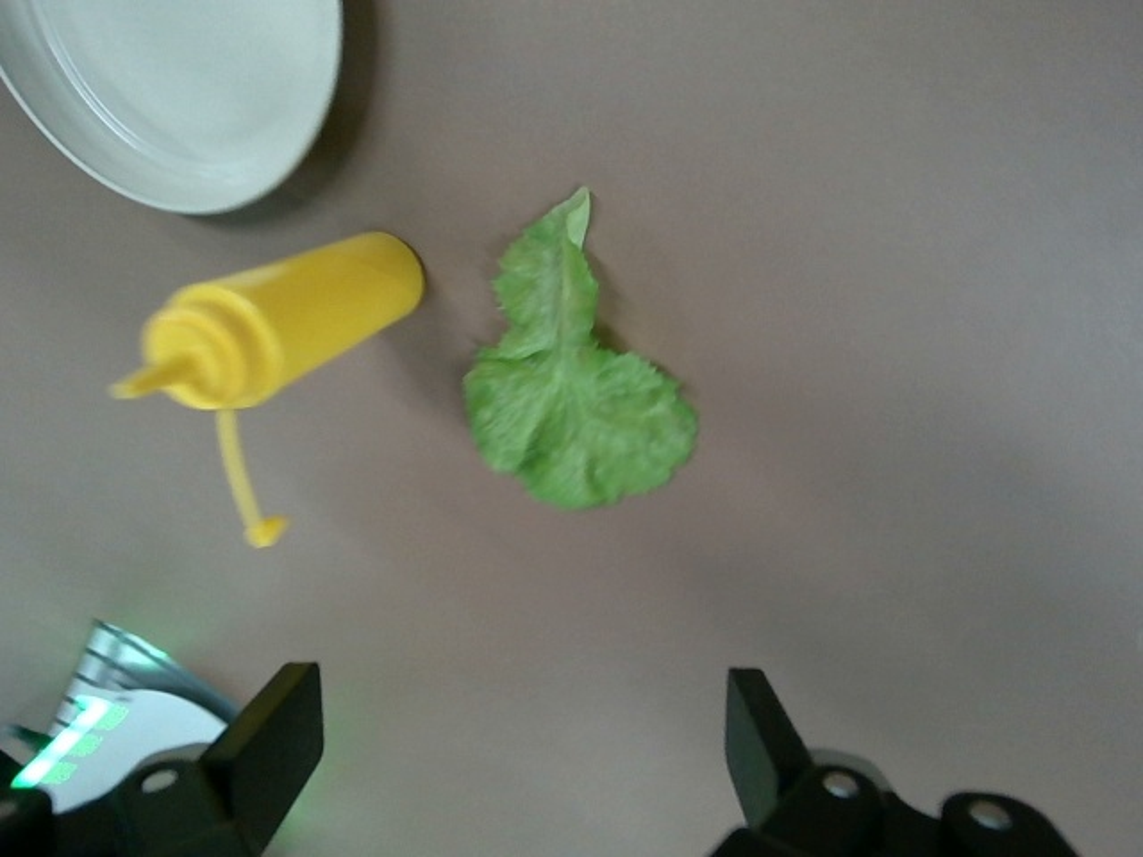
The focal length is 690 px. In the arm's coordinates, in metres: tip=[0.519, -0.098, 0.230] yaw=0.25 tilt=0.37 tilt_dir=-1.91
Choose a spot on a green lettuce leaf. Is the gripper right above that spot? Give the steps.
Green lettuce leaf: at (568, 415)
Going straight down, the gripper lands at: (632, 390)
Offset right in the picture ≈ -0.035 m
Offset up in the picture ≈ -0.021 m
Picture right, in the arm's axes = (cos(yaw), sin(yaw)) = (cos(0.25), sin(0.25)) = (0.969, 0.247)
Picture up, in the arm's axes = (-sin(yaw), cos(yaw)) = (-0.247, 0.969)
Move = offset right × picture right + offset up × picture up = -0.035 × (0.969, 0.247) + (-0.021) × (-0.247, 0.969) = (-0.029, -0.029) m
Target = tip + move = (0.519, -0.098) + (-0.029, -0.029) = (0.490, -0.127) m
Distance to move = √((-0.029)² + (-0.029)²) = 0.041 m
Lined up (within 0.02 m)? 0.041 ≥ 0.02, so no
